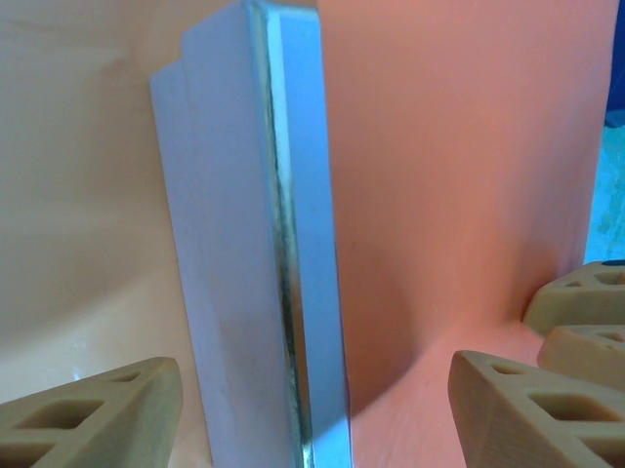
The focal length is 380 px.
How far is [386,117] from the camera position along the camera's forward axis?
3.17 inches

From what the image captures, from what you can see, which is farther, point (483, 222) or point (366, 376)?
point (483, 222)

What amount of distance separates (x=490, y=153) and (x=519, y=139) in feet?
0.056

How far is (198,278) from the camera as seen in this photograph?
0.355 ft

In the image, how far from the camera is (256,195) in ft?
0.221

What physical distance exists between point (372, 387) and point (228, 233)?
0.163 ft

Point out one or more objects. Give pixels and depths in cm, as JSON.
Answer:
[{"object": "paper", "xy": [449, 195], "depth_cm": 9.8}, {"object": "upright box", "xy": [254, 244], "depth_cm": 7.2}]

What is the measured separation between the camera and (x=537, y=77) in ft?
0.388

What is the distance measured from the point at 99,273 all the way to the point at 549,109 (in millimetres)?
154

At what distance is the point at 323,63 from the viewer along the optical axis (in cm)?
6.8

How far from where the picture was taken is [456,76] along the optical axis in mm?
93

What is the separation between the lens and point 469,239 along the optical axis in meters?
0.107

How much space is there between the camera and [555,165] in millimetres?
135

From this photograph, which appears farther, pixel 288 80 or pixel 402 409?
pixel 402 409

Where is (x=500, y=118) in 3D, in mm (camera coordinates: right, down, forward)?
(55, -33, 108)

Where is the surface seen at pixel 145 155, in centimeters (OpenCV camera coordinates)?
(-4.9, -2.3, 11.5)

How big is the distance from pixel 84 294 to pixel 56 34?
71 mm
